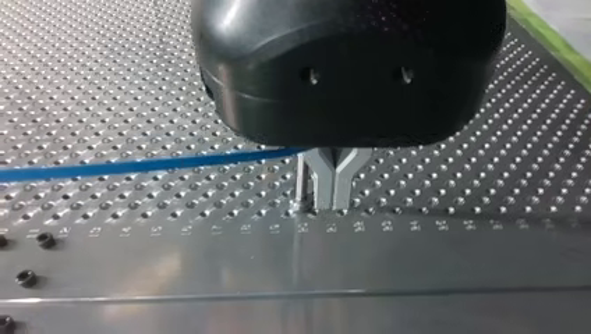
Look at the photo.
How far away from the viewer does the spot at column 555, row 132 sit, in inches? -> 15.9
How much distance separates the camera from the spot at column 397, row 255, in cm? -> 28.1
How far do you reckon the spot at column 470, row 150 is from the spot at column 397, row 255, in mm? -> 147
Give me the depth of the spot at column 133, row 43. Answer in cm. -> 51.2
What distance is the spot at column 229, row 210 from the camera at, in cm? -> 30.6
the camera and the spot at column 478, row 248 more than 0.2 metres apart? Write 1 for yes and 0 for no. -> 1
